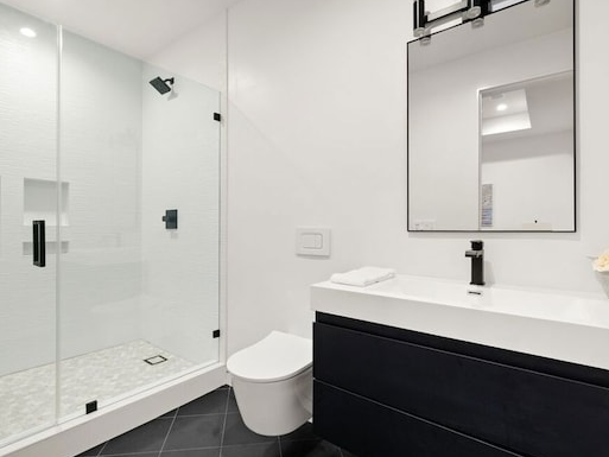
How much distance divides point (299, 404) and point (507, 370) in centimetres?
87

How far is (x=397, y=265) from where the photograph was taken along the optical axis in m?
1.55

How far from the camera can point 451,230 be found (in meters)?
1.42

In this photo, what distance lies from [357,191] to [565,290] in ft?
2.98

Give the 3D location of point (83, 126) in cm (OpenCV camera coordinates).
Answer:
(-136, -63, 197)

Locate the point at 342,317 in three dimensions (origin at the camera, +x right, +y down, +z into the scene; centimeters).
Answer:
(14, 34, 124)

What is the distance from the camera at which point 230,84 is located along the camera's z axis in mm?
2252

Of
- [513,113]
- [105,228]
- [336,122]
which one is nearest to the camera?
[513,113]

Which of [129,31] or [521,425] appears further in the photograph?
[129,31]

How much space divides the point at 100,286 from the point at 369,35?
2142 millimetres

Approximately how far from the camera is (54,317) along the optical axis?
5.77ft

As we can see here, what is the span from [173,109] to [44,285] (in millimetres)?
1433

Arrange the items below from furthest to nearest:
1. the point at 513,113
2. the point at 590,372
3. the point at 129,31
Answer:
the point at 129,31, the point at 513,113, the point at 590,372

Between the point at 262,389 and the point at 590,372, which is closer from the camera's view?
the point at 590,372

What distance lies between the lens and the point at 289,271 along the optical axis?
1.92m

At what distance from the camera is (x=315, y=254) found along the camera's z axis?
1.80 meters

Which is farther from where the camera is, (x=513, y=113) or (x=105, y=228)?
(x=105, y=228)

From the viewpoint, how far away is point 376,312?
1141 mm

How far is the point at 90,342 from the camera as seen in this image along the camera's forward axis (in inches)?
79.9

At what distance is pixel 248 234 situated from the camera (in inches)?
83.8

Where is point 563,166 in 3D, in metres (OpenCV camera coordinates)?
(0.93, -0.22, 1.21)

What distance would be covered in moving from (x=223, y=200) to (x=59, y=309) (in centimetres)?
114

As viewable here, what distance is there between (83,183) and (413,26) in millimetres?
1979
